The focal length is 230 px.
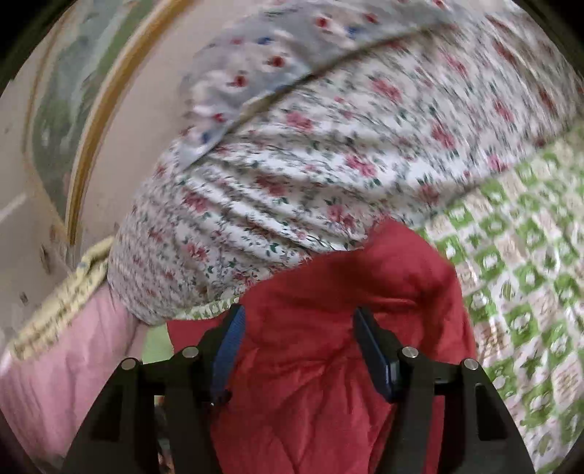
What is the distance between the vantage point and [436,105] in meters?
0.239

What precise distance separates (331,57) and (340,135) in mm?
132

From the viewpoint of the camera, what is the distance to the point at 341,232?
360mm

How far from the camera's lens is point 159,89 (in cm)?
44.4

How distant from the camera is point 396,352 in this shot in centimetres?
7.4

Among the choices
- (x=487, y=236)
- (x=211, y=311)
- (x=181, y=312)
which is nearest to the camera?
(x=487, y=236)

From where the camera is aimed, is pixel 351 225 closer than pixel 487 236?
No

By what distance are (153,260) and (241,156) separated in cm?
34.1

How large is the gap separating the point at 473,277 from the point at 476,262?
0.86 inches

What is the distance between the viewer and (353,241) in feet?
1.212

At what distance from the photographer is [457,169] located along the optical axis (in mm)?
262

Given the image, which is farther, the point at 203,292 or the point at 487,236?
the point at 203,292

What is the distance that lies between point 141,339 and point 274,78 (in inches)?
37.78

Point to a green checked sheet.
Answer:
[511, 292]

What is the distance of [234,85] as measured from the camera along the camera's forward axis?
0.879ft

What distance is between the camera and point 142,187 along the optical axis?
0.407 metres

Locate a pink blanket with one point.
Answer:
(66, 365)

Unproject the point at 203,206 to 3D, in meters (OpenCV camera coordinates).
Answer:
(-0.162, -0.076, 0.367)

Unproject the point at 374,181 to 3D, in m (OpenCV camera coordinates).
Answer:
(0.112, -0.097, 0.297)
